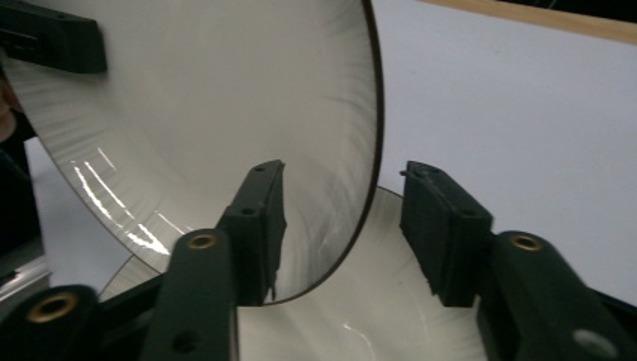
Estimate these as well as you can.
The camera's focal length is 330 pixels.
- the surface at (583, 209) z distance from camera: 190 millimetres
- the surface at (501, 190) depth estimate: 208 millimetres
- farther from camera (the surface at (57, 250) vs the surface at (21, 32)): the surface at (57, 250)
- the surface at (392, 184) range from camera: 226 millimetres
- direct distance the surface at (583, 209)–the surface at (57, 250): 339 millimetres
